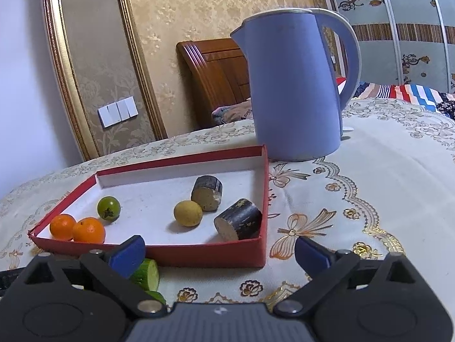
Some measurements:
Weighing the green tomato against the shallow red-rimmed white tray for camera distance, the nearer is the green tomato.
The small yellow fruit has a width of 3cm.
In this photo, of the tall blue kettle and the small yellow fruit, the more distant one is the tall blue kettle.
